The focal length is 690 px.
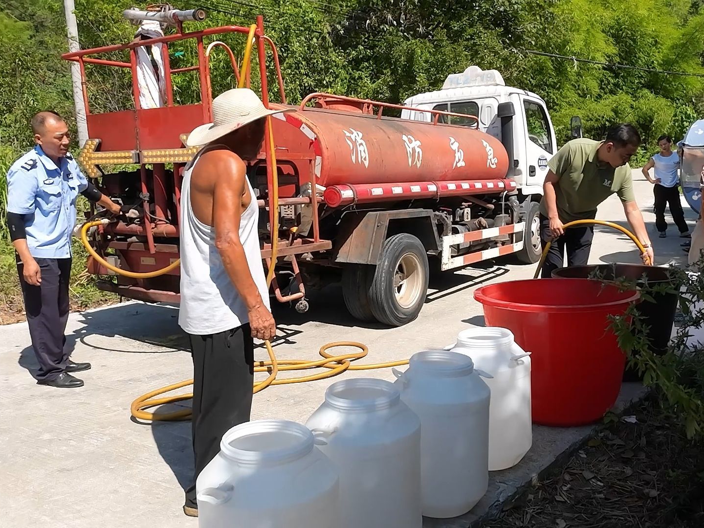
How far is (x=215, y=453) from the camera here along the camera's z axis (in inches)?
123

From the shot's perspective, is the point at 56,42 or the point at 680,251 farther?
the point at 56,42

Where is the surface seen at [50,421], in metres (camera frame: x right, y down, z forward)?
(-1.93, 1.01, 4.53)

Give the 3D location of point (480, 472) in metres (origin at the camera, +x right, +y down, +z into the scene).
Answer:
(0.57, 0.92, 3.02)

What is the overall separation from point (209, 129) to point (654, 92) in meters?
36.0

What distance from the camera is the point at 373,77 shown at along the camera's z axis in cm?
1876

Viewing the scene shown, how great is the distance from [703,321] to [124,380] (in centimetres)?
404

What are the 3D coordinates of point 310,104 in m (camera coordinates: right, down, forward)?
(-0.66, -2.52, 10.92)

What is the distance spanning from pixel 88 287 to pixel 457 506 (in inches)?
261

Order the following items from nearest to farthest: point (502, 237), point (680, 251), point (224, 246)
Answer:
point (224, 246) < point (502, 237) < point (680, 251)

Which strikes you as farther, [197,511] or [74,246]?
[74,246]

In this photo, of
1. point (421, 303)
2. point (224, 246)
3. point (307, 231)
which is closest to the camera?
point (224, 246)

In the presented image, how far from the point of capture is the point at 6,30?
27.4 meters

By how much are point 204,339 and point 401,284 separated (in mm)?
4010

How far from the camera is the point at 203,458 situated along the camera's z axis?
10.3 ft

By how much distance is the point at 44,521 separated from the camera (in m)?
3.28

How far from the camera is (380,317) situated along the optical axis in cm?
647

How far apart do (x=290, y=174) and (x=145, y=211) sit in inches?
47.8

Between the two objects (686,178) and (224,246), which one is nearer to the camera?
(224,246)

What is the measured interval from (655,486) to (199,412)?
223cm

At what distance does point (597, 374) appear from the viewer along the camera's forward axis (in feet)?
12.3

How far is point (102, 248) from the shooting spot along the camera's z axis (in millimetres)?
6104

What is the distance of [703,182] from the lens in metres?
5.88
